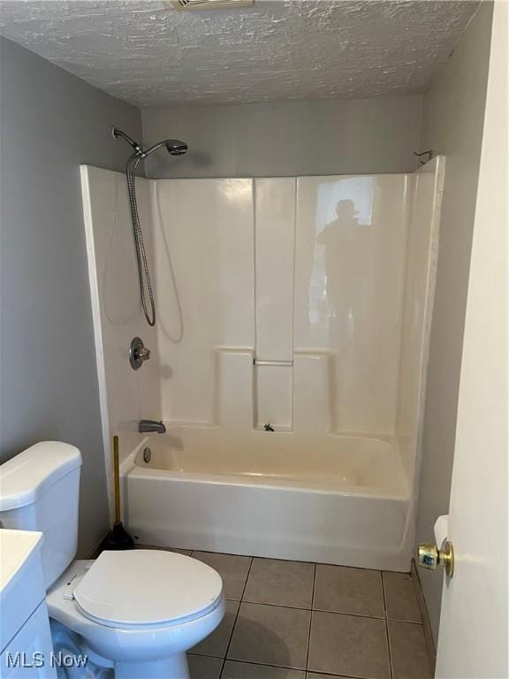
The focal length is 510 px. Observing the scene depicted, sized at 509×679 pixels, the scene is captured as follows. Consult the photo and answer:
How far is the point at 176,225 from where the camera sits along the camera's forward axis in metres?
2.87

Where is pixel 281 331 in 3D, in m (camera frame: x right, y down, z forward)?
(0.15, -0.05, 2.89)

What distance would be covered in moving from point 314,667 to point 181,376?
1679 millimetres

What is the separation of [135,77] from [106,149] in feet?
1.26

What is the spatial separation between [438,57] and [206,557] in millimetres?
2380

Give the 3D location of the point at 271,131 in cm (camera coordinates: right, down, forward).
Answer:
(9, -111, 271)

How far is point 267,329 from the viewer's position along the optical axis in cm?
290

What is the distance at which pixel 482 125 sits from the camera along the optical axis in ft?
4.74

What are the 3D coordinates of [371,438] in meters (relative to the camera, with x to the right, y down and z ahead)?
(0.65, 0.55, 2.82)

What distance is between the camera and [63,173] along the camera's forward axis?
2021 millimetres

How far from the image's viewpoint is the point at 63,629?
1.70 m

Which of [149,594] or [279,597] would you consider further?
[279,597]

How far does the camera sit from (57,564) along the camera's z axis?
5.76ft

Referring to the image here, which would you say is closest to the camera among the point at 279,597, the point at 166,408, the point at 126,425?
the point at 279,597

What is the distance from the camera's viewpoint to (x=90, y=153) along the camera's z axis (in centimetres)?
223

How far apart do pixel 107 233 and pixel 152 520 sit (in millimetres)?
1410

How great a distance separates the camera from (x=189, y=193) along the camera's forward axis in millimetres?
2816

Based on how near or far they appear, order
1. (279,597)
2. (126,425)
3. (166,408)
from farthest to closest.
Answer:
(166,408) > (126,425) > (279,597)

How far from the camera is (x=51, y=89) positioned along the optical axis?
1.92 metres

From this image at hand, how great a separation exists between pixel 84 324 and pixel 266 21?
1.38m

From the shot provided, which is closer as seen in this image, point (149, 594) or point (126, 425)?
point (149, 594)

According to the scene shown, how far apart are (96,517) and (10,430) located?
2.75ft

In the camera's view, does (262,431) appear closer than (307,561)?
No
